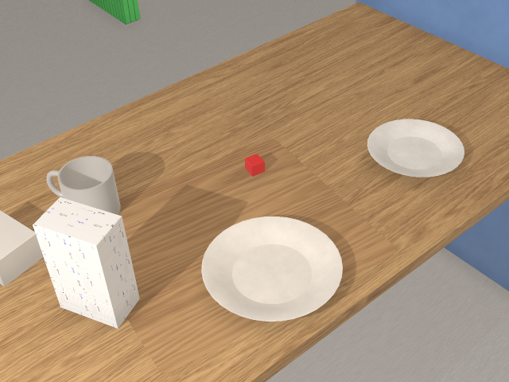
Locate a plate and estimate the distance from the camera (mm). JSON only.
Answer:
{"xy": [272, 268], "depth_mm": 1043}

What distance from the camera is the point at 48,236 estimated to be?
0.890m

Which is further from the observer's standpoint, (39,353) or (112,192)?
(112,192)

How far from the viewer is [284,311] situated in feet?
3.176

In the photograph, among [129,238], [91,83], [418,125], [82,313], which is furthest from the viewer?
[91,83]

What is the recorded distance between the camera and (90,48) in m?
2.824

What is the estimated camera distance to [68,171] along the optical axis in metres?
1.134

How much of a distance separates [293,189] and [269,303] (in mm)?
265

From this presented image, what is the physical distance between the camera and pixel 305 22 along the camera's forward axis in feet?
9.654

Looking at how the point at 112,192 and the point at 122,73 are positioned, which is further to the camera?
the point at 122,73

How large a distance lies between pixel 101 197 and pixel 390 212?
48.4 centimetres

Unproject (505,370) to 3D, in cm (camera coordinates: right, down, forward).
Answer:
(59.8, 42.7, 159.9)

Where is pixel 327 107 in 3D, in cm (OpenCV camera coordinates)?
(15.0, -17.3, 138.0)

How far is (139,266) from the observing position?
106.0cm

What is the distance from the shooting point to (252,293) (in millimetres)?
1007

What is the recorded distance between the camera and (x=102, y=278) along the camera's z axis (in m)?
0.899

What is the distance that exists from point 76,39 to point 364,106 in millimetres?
1866

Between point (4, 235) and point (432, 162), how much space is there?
748 mm
